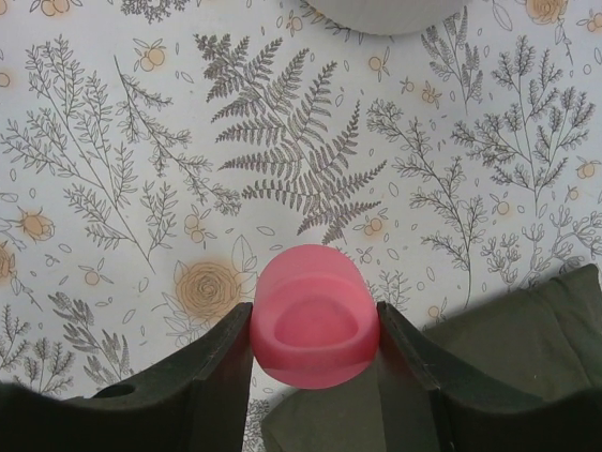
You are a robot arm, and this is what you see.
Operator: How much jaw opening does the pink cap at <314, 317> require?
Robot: 38 mm
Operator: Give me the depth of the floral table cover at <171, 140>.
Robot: 271 mm
